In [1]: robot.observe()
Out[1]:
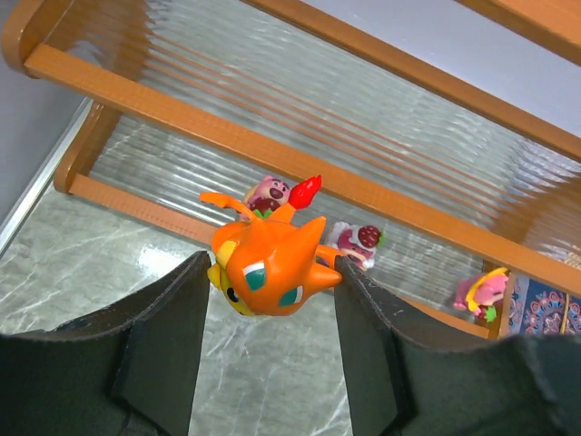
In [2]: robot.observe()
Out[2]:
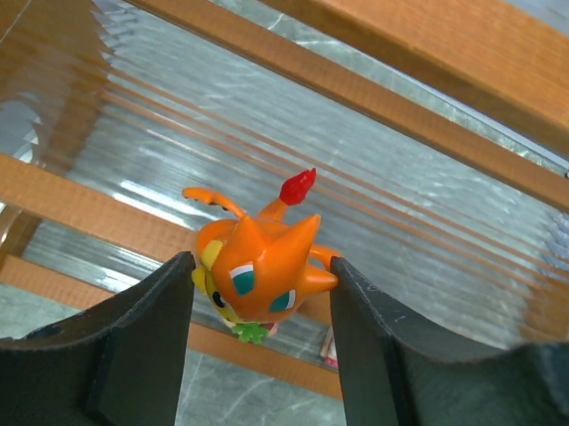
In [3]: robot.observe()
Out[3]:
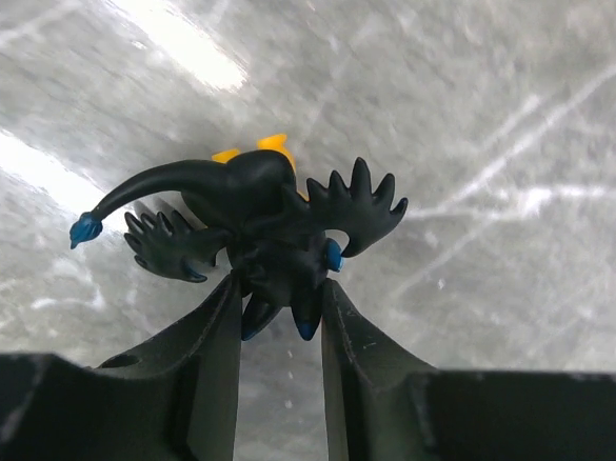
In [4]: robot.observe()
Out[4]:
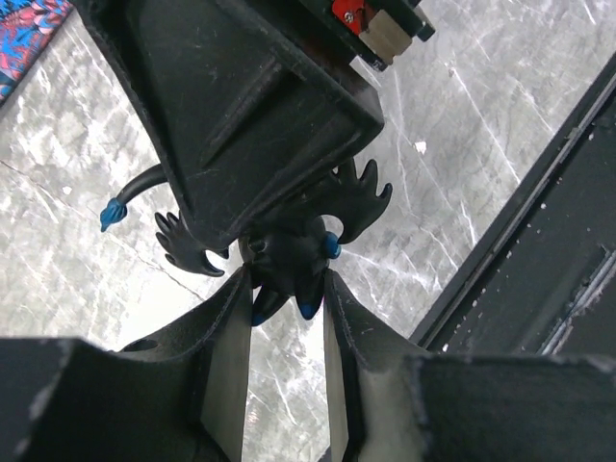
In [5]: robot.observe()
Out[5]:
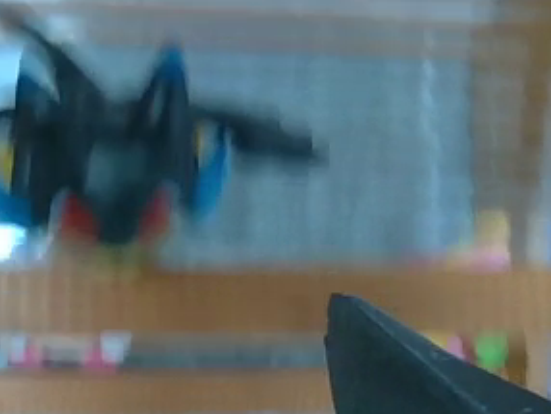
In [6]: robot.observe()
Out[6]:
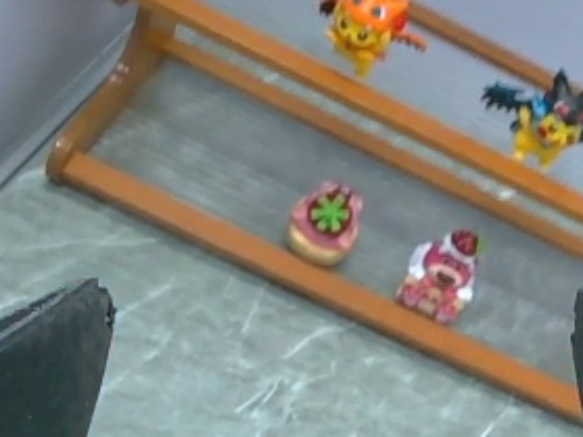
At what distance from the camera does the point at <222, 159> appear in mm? 668 mm.
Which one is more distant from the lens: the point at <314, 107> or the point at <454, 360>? The point at <314, 107>.
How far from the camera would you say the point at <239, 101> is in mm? 720 mm.
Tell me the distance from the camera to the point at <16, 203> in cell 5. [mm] 129 mm.
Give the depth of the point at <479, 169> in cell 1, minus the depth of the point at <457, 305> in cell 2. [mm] 92 mm.
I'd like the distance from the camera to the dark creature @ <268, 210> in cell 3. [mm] 122 mm.
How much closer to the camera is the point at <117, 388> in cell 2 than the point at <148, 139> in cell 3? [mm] 70 mm.
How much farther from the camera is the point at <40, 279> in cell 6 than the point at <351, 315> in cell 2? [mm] 444 mm.
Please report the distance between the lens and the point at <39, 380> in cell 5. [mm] 294 mm.
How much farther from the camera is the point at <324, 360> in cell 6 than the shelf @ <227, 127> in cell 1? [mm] 335 mm.
